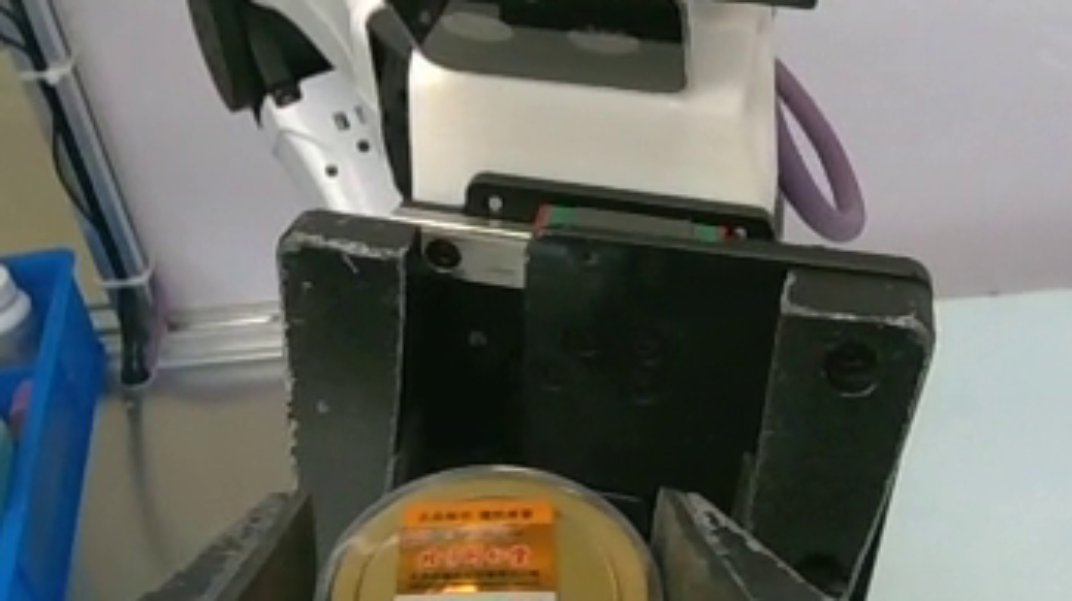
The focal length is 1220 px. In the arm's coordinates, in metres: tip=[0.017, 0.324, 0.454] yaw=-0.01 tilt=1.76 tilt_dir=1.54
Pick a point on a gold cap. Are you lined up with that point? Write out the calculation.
Gold cap: at (605, 562)
Going straight down, the gripper lands at: (481, 513)
Error right in the picture ≈ 0.015 m
Error up in the picture ≈ -0.008 m
Picture right, in the arm's axes = (cos(yaw), sin(yaw)) = (cos(-0.01), sin(-0.01)) = (1.000, -0.010)
Picture up, in the arm's axes = (-sin(yaw), cos(yaw)) = (0.010, 1.000)
Move = error right × picture right + error up × picture up = 0.015 × (1.000, -0.010) + (-0.008) × (0.010, 1.000) = (0.015, -0.008) m
New position = tip + move = (0.017, 0.324) + (0.015, -0.008) = (0.032, 0.316) m
Length of the move = √(0.015² + (-0.008)²) = 0.017 m
Lined up (within 0.02 m)? 0.017 < 0.02, so yes
